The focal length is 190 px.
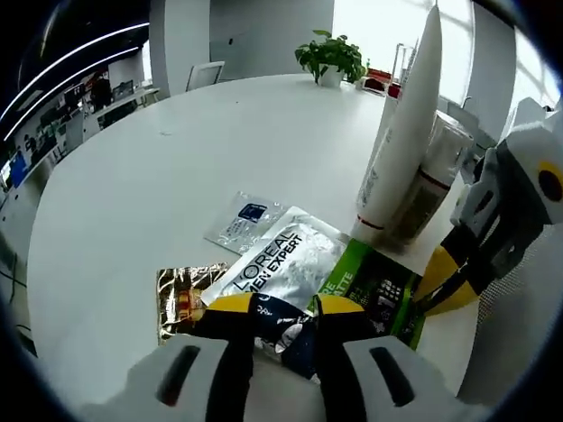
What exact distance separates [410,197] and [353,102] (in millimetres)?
627

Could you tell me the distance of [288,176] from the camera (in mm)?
226

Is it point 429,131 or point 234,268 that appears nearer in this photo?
point 429,131

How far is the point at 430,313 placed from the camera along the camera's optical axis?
100 millimetres

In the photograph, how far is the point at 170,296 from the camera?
119 mm

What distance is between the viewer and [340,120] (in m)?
0.394

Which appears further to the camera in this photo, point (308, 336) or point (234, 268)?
point (234, 268)

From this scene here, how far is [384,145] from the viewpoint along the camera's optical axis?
0.328 ft

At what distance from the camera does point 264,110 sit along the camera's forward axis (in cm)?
42.4

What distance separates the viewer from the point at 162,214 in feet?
0.586

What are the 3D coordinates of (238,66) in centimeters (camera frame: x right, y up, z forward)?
(-71.6, 234.9, 239.2)

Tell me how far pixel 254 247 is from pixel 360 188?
132mm

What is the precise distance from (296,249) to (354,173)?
0.143 m

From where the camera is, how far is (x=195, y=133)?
0.324 metres

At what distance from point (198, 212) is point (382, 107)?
0.750 m

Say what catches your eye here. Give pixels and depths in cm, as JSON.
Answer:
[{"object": "white desk", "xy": [128, 200], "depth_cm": 19.2}]

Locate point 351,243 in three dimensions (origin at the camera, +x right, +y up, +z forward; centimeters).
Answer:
(6.0, -2.8, 15.4)

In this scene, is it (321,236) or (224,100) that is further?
(224,100)
